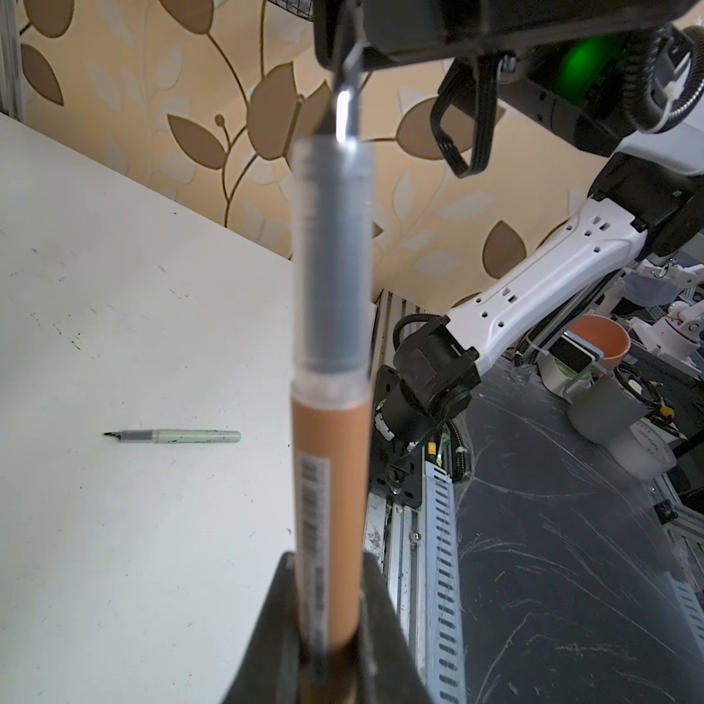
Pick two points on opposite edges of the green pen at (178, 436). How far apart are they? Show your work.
Real size ≈ 12.2 cm
Edges: (107, 436), (240, 436)
Size in pixels = 240 - 107 = 133 px
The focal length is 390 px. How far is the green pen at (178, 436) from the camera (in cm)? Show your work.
Distance from the camera = focal length × real size / size in pixels = 390 × 12.2 / 133 = 35.8 cm
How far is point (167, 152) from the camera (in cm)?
69.0
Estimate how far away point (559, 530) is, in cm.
50.5
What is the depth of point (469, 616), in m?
0.38
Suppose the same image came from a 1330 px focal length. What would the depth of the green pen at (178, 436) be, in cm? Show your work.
Distance from the camera = focal length × real size / size in pixels = 1330 × 12.2 / 133 = 122.0 cm
